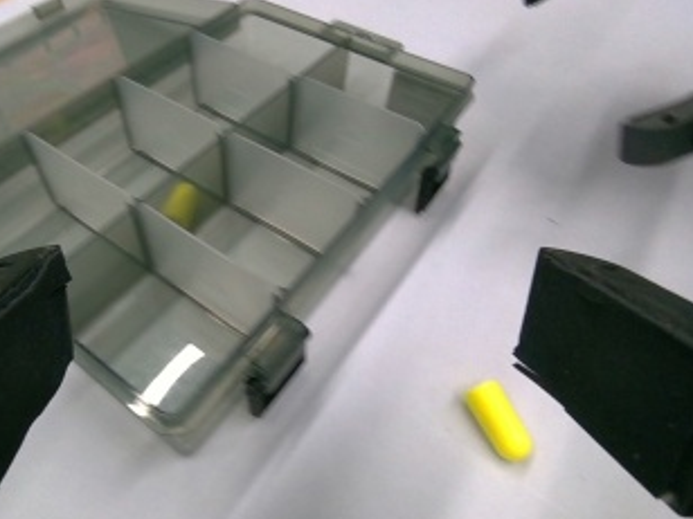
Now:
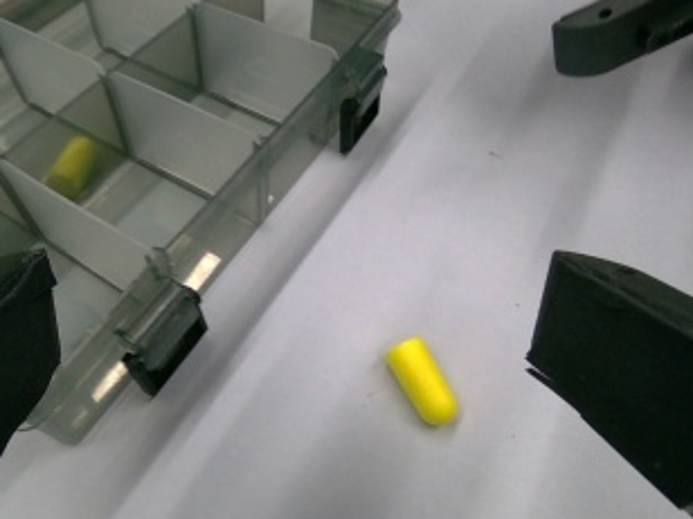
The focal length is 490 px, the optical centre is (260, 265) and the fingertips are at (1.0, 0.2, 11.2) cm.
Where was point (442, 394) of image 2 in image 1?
[517, 433]
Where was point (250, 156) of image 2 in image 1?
[354, 214]
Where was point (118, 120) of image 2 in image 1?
[224, 171]
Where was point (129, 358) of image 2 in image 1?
[253, 382]
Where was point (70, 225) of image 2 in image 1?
[195, 264]
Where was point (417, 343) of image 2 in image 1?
[493, 385]
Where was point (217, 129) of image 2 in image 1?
[320, 186]
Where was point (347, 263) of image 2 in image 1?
[424, 311]
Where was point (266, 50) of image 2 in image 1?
[356, 120]
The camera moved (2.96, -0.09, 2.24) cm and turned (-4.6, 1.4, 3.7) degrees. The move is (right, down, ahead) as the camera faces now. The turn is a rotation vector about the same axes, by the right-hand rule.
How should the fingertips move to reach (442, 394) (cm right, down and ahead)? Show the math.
Same point in image 1: (517, 433)
Lens distortion: small
Without the rotation = (517, 433) rotated by (4.6, -1.4, -3.7) degrees = (505, 373)
Parallax in x = 505 - 442 = 63 px
Pixels from centre = 505 - 260 = 245 px
Depth = (focal length * move right - pixels from centre * move ahead) / parallax = (490 * 2.96 - 245 * 2.24) / 63 = (1450.4 - 548.8) / 63 = 901.6 / 63 = 14.3 cm
Right of the camera = (x - centre x) * depth / focal length = (442 - 260) * 14.3 / 490 = 5.3 cm
Down from the camera = (y - centre y) * depth / focal length = (394 - 265) * 14.3 / 490 = 3.8 cm
From the fingertips = (right, down, depth) - fingertips = (5.3, 3.8, 14.3) - (1.0, 0.2, 11.2) = (4.3, 3.6, 3.1) cm
Would the fingertips close on that exact spot? no
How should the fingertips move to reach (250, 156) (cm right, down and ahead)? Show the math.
Same point in image 1: (354, 214)
Lens distortion: small
Without the rotation = (354, 214) rotated by (4.6, -1.4, -3.7) degrees = (338, 168)
Parallax in x = 338 - 250 = 88 px
Pixels from centre = 338 - 260 = 78 px
Depth = (focal length * move right - pixels from centre * move ahead) / parallax = (490 * 2.96 - 78 * 2.24) / 88 = (1450.4 - 174.72) / 88 = 1275.68 / 88 = 14.5 cm
Right of the camera = (x - centre x) * depth / focal length = (250 - 260) * 14.5 / 490 = -0.3 cm
Down from the camera = (y - centre y) * depth / focal length = (156 - 265) * 14.5 / 490 = -3.2 cm
From the fingertips = (right, down, depth) - fingertips = (-0.3, -3.2, 14.5) - (1.0, 0.2, 11.2) = (-1.3, -3.4, 3.3) cm
Would the fingertips close on that exact spot? no
